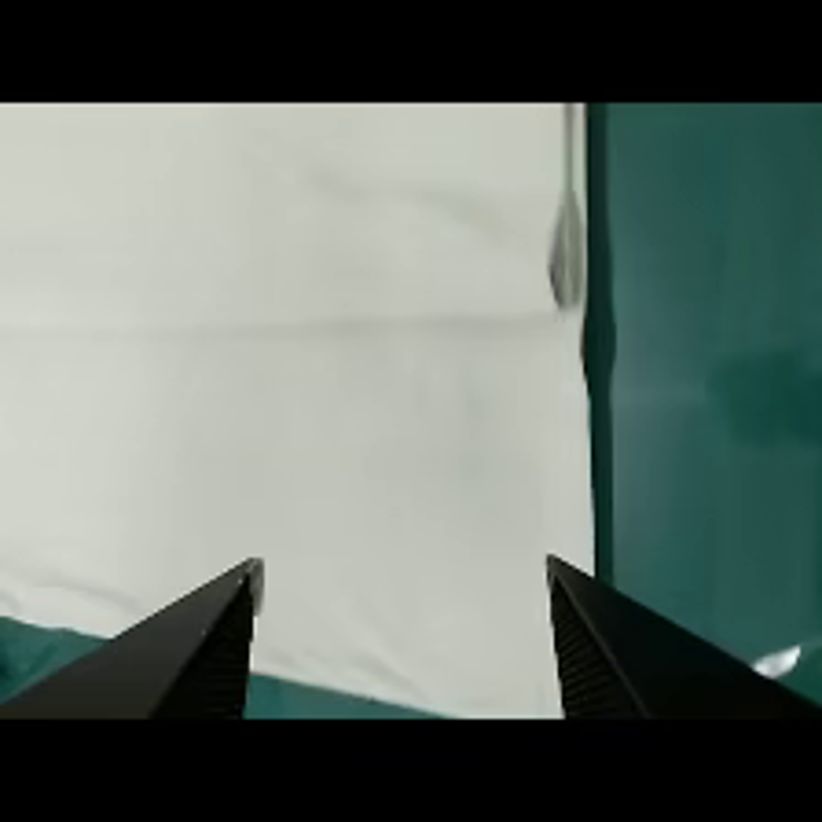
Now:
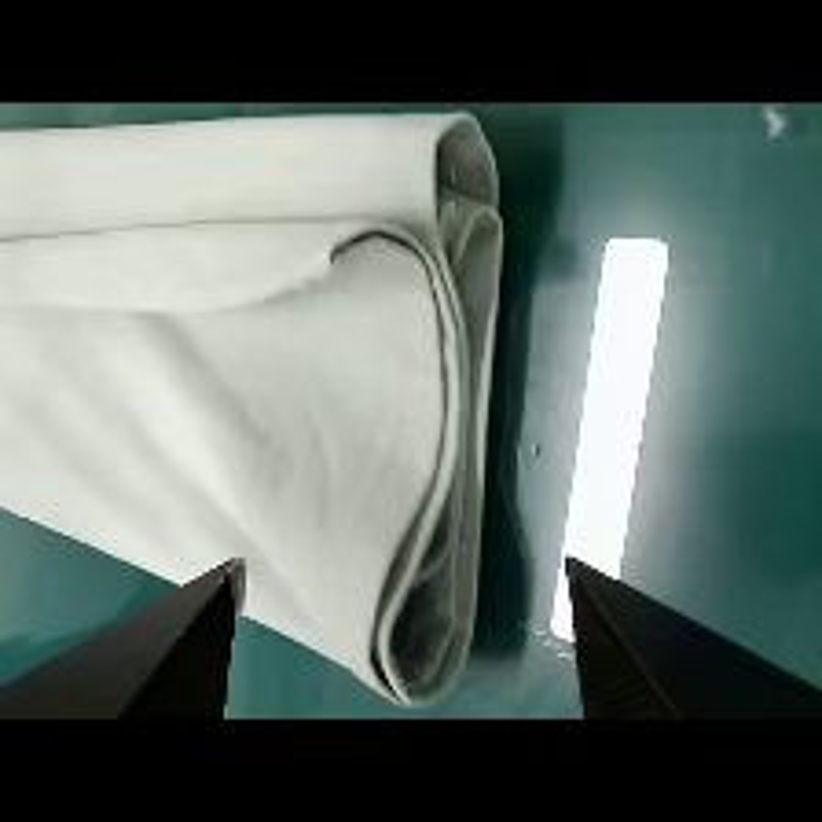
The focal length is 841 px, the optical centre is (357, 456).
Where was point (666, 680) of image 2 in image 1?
on the gripper
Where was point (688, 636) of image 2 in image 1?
on the gripper
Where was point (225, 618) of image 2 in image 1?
on the gripper
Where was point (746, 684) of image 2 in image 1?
on the gripper
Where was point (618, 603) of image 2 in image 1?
on the gripper
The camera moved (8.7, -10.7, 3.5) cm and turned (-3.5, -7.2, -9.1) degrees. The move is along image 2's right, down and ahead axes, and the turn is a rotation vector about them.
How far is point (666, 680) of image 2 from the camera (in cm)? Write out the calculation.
In image 1: it moves with the camera, so can't triangulate
Depth by eye ≈ 11.7 cm
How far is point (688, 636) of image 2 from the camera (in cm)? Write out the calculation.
In image 1: it moves with the camera, so can't triangulate
Depth by eye ≈ 12.5 cm
